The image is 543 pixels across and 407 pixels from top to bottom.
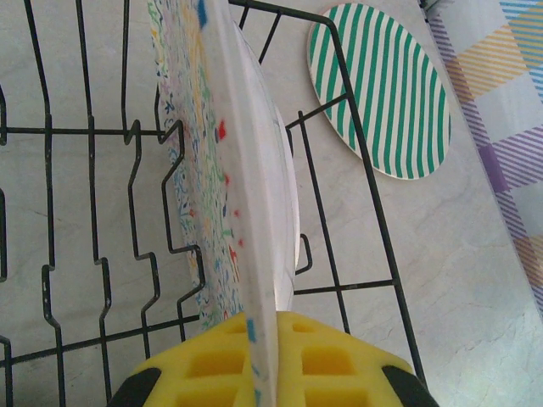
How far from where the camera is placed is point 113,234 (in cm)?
25.6

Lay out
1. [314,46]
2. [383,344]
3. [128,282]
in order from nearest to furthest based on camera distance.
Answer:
[128,282] < [383,344] < [314,46]

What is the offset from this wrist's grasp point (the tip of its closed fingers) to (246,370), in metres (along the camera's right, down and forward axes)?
(-0.005, -0.004, -0.031)

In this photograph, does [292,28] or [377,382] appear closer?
[377,382]

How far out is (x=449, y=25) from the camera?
23.91 inches

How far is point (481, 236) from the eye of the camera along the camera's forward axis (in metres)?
0.48

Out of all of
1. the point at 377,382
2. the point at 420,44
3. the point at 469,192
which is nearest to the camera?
the point at 377,382

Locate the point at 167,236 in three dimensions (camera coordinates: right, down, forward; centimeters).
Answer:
(-8.0, 2.6, 27.0)

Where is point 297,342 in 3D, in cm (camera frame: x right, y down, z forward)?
(0.7, 3.0, 7.2)

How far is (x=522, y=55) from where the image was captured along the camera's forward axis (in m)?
0.53

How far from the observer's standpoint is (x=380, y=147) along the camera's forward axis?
413 mm

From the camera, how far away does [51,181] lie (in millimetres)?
244

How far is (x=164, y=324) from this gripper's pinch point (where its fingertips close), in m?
0.17

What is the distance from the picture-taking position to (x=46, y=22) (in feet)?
0.89

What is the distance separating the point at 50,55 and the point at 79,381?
0.25 m

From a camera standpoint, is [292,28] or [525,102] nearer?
[292,28]

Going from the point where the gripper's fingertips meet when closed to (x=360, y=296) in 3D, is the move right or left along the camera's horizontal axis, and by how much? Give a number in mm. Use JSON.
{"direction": "right", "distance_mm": 99}

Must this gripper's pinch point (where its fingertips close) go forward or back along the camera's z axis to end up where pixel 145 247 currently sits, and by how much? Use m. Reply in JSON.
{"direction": "forward", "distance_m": 0.172}

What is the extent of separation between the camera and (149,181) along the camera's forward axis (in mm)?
278

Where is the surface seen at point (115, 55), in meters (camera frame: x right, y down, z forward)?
(-0.133, -0.131, 0.290)

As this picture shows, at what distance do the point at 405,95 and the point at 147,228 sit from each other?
38.8 centimetres

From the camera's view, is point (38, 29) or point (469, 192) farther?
point (469, 192)

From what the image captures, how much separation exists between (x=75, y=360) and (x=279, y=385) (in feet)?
0.75

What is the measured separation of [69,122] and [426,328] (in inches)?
16.63

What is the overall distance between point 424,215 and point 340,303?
233mm

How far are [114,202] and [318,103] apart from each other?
0.823ft

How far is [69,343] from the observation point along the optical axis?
0.21 metres
